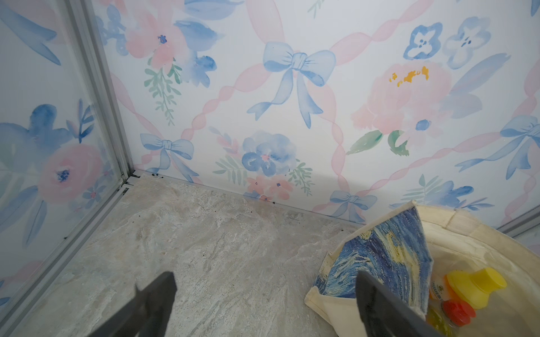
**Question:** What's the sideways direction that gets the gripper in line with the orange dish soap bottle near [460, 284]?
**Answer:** right

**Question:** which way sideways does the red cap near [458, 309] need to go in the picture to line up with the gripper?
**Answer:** left

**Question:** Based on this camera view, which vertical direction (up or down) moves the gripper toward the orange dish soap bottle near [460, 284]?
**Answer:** down

